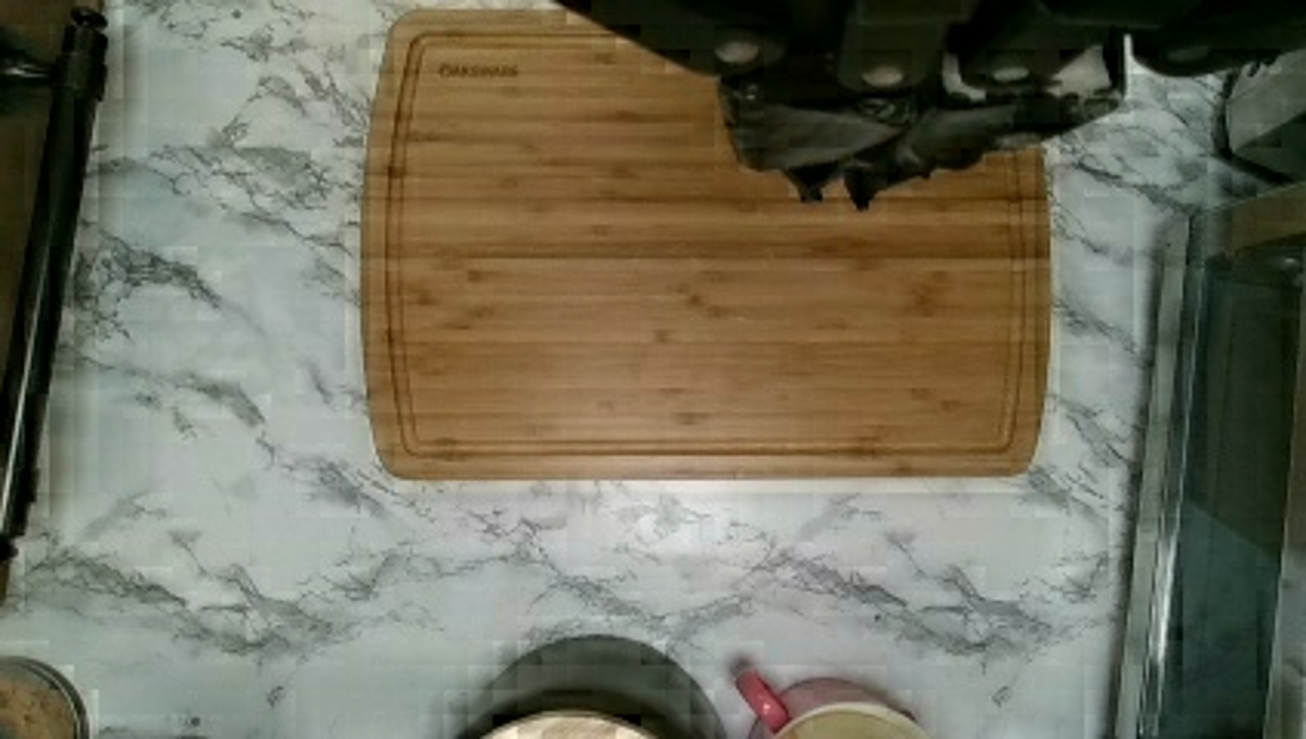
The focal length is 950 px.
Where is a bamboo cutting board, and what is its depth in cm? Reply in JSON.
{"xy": [694, 309], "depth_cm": 57.9}
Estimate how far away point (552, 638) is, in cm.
57.9
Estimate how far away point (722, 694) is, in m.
0.58
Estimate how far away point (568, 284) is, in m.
0.58
